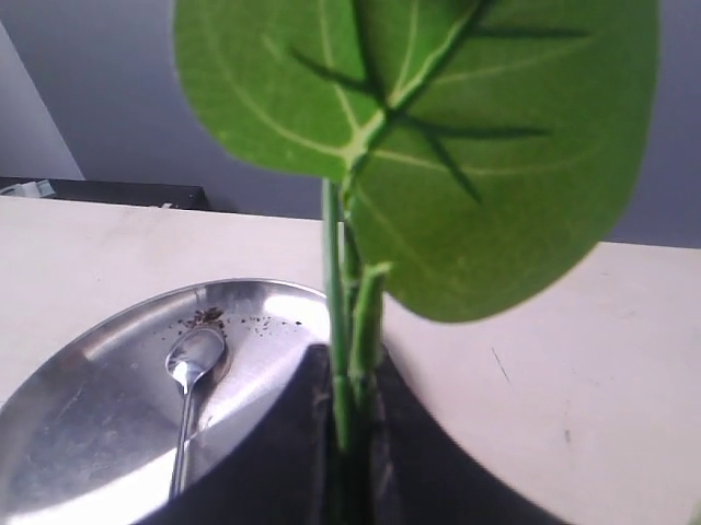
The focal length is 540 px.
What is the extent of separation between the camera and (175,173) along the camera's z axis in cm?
93.8

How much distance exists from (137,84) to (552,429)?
2.607ft

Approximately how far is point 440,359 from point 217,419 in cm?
13.1

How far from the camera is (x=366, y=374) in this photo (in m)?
0.096

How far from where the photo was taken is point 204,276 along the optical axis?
40.4 cm

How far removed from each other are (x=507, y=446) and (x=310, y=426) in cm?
21.9

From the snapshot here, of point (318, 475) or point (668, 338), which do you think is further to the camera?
point (668, 338)

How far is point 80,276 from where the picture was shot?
0.431 m

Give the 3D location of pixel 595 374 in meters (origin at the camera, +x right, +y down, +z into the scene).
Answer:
(0.133, 0.073, 0.295)

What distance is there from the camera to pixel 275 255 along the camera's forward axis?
0.412 meters

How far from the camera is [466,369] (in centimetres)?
30.9

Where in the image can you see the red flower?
(438, 143)

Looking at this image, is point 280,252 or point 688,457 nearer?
point 688,457

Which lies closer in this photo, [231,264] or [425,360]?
[425,360]

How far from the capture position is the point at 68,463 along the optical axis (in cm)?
29.5

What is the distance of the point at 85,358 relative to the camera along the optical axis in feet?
1.145

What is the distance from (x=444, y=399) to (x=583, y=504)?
0.080m

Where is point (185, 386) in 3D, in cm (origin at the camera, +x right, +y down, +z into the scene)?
(-9.1, 8.2, 30.3)
